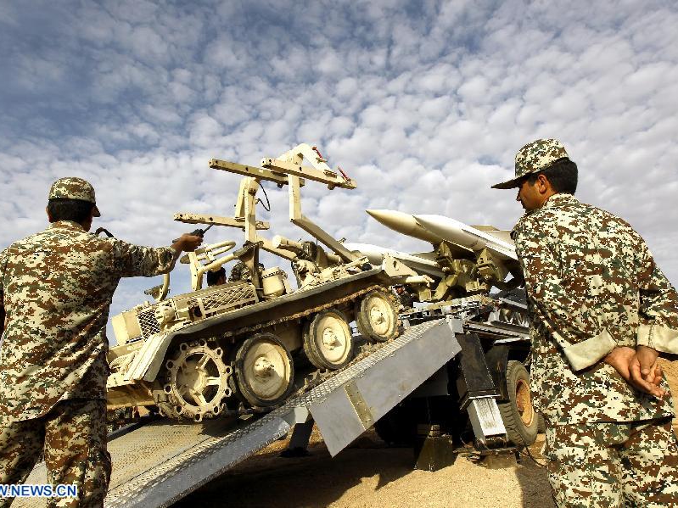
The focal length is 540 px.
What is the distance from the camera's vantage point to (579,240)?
2.32 metres

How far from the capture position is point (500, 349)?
26.2 ft

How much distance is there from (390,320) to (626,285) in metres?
5.92

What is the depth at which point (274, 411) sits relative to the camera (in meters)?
5.08

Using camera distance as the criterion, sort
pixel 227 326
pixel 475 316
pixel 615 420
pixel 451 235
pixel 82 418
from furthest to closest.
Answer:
pixel 451 235, pixel 475 316, pixel 227 326, pixel 82 418, pixel 615 420

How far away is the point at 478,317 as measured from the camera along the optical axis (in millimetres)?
8201

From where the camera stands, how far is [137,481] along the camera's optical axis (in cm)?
430

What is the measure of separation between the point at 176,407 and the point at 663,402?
4.21 m

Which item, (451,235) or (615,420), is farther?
(451,235)

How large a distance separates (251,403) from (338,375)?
1.06 meters

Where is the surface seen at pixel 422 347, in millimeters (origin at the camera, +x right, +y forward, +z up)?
(934, 6052, -1050)

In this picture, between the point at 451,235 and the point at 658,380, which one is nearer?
the point at 658,380

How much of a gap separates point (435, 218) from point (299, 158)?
4387mm

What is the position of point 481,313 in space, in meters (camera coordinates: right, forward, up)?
(2.12, 8.04, -0.89)

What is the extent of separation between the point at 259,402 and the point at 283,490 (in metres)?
1.15

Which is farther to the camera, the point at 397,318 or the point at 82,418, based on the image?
the point at 397,318

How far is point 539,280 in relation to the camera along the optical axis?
2383 millimetres

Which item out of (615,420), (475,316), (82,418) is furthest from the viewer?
(475,316)

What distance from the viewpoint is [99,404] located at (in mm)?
2749

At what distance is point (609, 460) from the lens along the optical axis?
7.17 feet

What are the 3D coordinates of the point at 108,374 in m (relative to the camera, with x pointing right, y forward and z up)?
(-1.25, 2.89, -0.65)

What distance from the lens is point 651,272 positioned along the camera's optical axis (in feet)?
7.95

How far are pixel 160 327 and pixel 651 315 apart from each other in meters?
4.75
